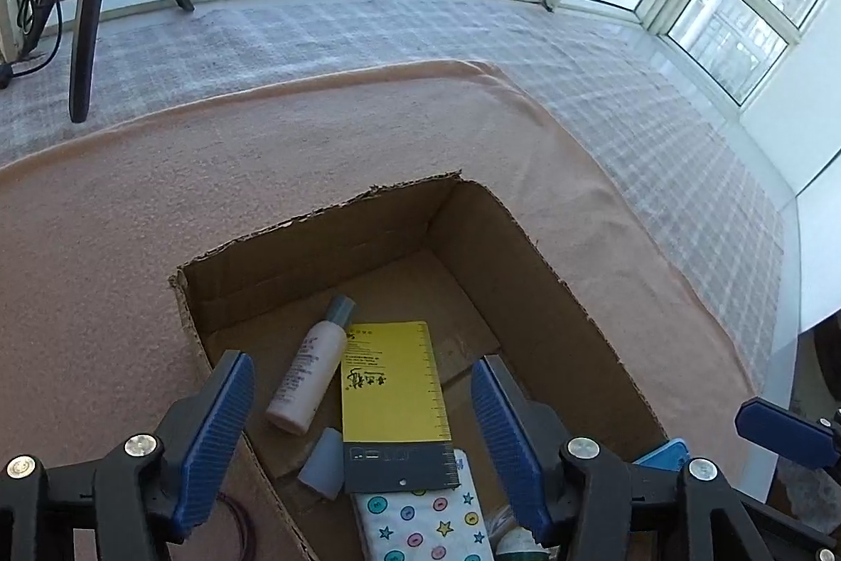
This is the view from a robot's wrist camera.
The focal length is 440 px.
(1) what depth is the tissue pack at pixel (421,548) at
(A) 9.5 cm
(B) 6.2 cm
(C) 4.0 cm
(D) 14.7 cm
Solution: D
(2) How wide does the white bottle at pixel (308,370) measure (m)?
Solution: 0.020 m
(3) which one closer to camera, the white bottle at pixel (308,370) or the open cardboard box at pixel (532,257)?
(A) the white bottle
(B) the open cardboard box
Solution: A
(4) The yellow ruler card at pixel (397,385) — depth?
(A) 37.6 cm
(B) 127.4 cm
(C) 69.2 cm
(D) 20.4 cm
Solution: D
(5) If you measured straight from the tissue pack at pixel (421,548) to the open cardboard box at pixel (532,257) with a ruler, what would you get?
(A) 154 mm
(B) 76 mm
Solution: A
